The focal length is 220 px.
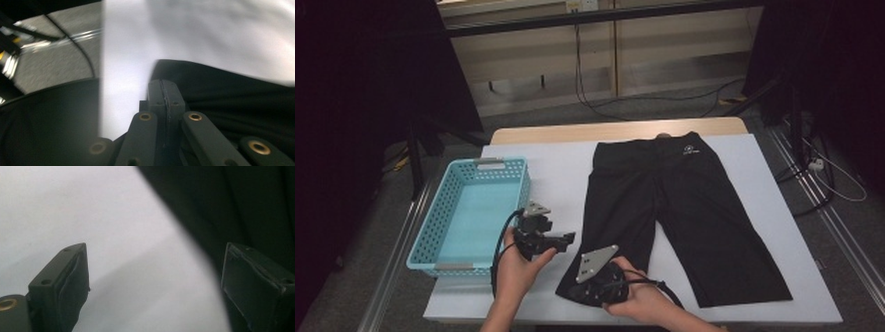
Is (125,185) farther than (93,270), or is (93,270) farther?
(125,185)

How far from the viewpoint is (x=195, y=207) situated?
165mm

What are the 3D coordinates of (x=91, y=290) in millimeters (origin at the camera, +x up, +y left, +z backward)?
(-23, 32, -122)

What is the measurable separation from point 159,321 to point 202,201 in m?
0.096

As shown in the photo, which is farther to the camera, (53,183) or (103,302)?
(53,183)

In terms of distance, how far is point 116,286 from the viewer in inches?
4.99

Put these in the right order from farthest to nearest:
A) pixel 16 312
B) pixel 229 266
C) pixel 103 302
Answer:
pixel 103 302 → pixel 229 266 → pixel 16 312

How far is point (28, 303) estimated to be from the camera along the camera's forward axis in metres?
0.065

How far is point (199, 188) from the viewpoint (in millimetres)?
174

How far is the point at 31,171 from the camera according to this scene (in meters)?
0.149

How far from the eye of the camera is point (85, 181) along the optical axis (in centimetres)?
15.5

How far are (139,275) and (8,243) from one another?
0.262 ft

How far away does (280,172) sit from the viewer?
204 millimetres

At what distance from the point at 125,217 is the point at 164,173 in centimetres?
5.4

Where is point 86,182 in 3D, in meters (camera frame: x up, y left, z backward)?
(0.048, 0.044, -0.155)

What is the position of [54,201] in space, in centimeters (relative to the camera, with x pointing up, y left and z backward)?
(3.2, 6.3, -14.2)

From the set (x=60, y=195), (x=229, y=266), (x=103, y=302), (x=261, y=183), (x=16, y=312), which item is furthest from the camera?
(x=261, y=183)

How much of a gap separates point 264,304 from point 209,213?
103 millimetres

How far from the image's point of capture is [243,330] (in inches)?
4.92

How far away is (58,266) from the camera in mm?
76

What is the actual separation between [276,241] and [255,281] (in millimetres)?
99

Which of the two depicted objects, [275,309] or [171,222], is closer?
[275,309]
